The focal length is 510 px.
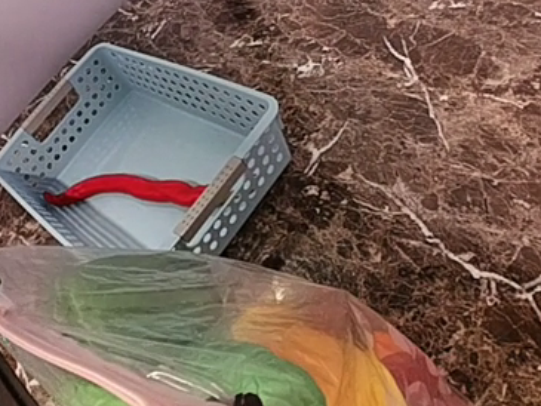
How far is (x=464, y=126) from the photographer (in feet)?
1.481

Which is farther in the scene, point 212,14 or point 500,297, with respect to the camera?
point 212,14

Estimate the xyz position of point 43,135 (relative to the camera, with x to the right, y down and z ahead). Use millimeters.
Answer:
(-272, -78, 564)

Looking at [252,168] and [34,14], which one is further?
[34,14]

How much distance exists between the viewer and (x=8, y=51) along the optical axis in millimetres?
691

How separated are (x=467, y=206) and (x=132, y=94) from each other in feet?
1.405

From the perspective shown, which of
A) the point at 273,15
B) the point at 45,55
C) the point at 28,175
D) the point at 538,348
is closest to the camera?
the point at 538,348

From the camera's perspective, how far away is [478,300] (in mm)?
372

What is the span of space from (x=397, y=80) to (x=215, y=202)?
238 millimetres

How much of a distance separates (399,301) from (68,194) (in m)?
0.380

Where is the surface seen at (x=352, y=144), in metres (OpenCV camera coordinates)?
(0.079, -0.056, 0.484)

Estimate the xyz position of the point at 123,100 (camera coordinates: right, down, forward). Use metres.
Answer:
(-0.188, -0.131, 0.625)

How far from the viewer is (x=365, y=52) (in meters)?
0.538

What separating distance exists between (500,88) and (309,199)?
219 millimetres

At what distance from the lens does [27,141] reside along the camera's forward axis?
54.7cm

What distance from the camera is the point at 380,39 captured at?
54.1 cm

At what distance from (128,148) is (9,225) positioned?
0.190 m

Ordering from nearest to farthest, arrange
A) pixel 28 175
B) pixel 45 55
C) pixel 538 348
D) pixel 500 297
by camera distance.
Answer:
pixel 538 348 < pixel 500 297 < pixel 28 175 < pixel 45 55

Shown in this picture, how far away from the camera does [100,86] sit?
597mm

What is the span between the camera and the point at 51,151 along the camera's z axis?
57.8 cm

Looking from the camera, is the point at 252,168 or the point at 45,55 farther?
the point at 45,55

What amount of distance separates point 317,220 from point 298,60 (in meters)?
0.210

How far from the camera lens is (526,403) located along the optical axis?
0.320 meters
